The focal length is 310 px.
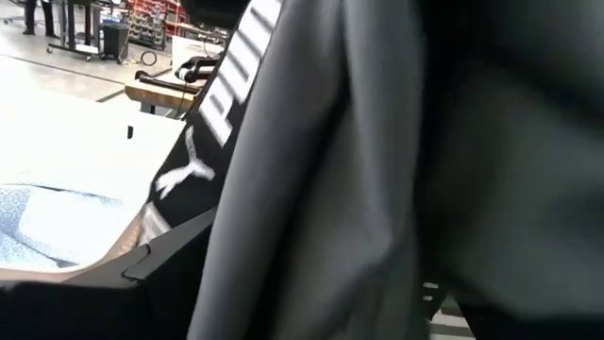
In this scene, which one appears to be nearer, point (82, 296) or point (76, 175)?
point (82, 296)

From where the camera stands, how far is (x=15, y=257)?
30.8 centimetres

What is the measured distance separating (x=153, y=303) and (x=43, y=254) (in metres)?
0.363

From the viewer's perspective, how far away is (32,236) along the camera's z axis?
0.313m

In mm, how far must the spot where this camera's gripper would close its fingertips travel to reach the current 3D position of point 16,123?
627

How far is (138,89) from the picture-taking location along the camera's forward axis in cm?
99.4

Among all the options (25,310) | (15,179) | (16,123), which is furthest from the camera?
(16,123)

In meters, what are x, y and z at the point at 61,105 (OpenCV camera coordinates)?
(-0.407, -0.113, 0.507)

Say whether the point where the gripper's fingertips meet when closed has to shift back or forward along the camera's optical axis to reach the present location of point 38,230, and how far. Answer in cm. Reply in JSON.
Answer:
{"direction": "forward", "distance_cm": 20.7}

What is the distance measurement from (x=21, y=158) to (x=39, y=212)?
0.917ft

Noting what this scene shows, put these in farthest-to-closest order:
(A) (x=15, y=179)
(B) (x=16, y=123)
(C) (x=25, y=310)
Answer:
(B) (x=16, y=123)
(A) (x=15, y=179)
(C) (x=25, y=310)

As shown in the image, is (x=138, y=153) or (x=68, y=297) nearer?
(x=68, y=297)

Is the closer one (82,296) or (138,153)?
(82,296)

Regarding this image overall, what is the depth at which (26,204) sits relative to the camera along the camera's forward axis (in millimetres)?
315

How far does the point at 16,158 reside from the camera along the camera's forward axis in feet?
1.651

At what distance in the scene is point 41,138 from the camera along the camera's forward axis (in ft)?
1.687

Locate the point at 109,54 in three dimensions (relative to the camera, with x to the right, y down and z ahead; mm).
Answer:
(-2178, -1320, 3372)

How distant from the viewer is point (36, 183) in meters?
0.321

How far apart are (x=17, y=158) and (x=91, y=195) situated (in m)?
0.276

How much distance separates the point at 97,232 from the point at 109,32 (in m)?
3.833

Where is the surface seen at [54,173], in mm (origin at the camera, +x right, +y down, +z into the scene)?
(-283, 1, 342)

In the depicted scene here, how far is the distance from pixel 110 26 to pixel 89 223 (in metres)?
3.829

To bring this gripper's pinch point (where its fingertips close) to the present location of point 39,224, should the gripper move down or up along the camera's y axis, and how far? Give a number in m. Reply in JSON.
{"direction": "down", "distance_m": 0.035}

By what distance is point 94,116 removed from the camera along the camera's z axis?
518 millimetres

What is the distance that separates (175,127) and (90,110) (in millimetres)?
142

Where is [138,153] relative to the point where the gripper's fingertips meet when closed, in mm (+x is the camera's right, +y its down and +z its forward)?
(-306, -53, 432)

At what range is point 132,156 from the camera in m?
0.542
